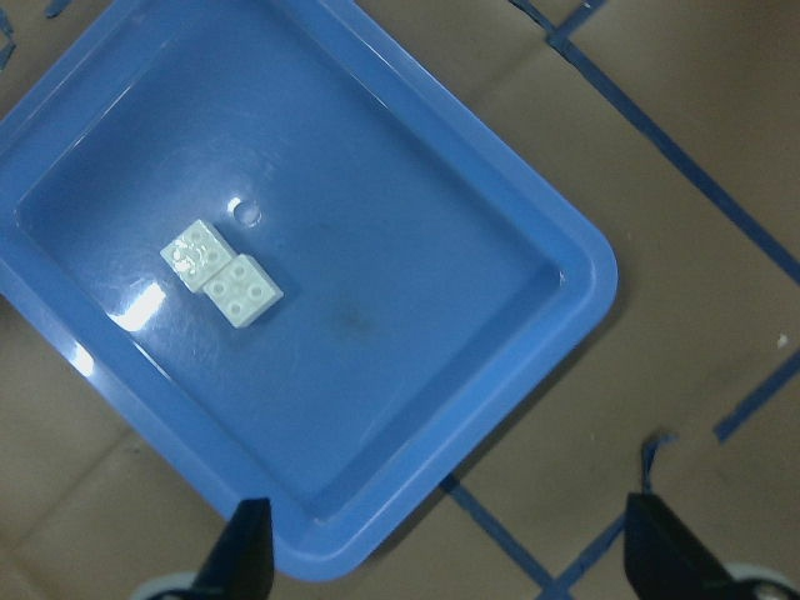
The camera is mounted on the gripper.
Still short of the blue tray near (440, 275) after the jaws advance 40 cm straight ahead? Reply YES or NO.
NO
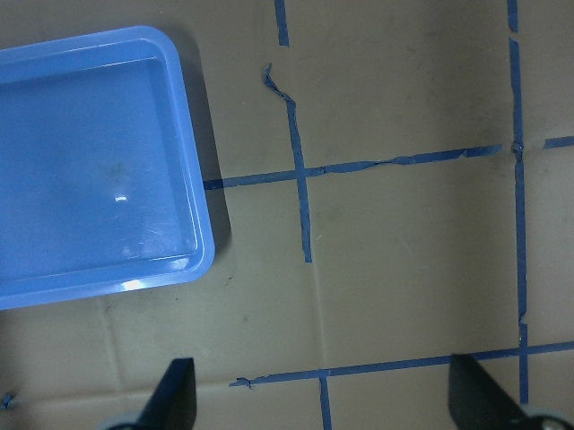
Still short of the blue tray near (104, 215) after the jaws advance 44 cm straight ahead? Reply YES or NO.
NO
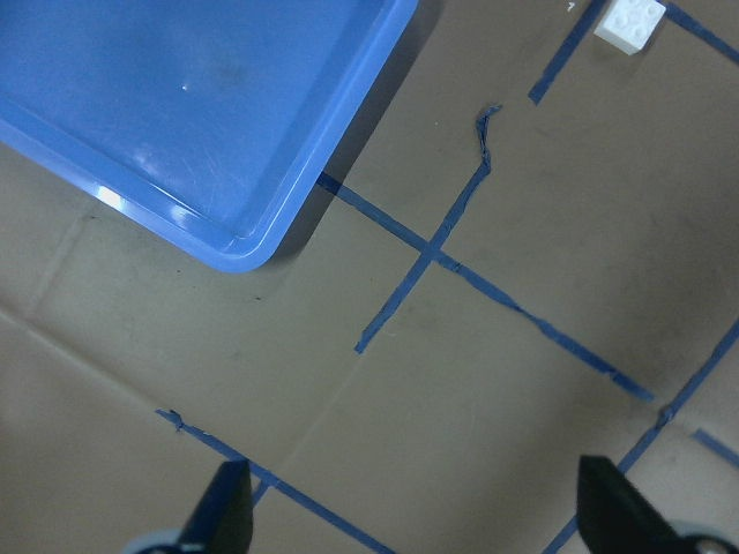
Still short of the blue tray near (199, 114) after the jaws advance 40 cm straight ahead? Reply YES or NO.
NO
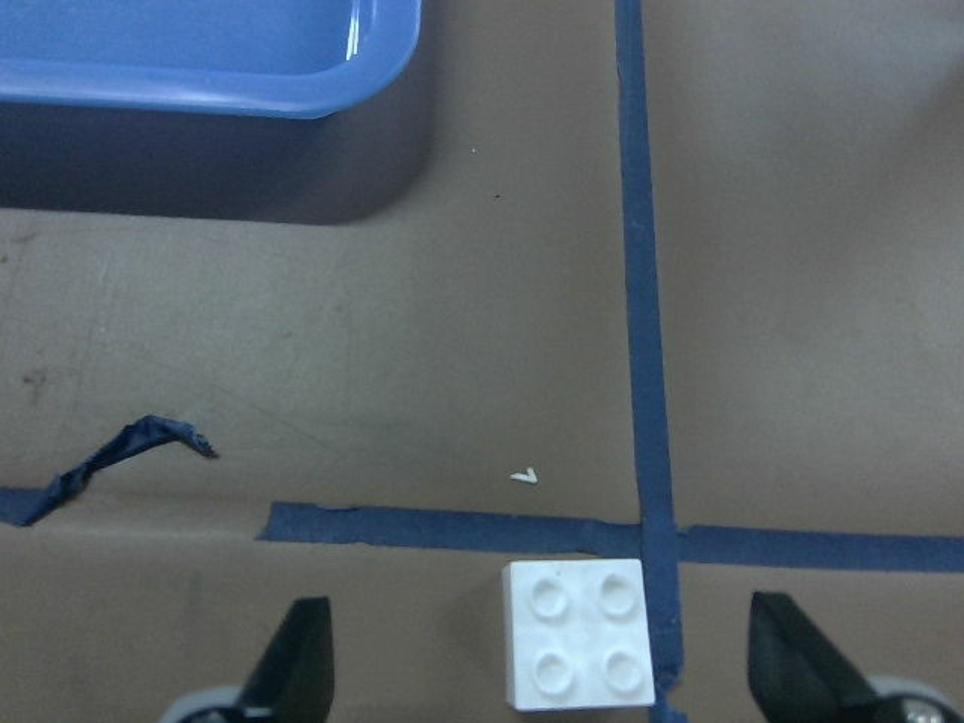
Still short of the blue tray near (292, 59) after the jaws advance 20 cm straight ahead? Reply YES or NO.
NO
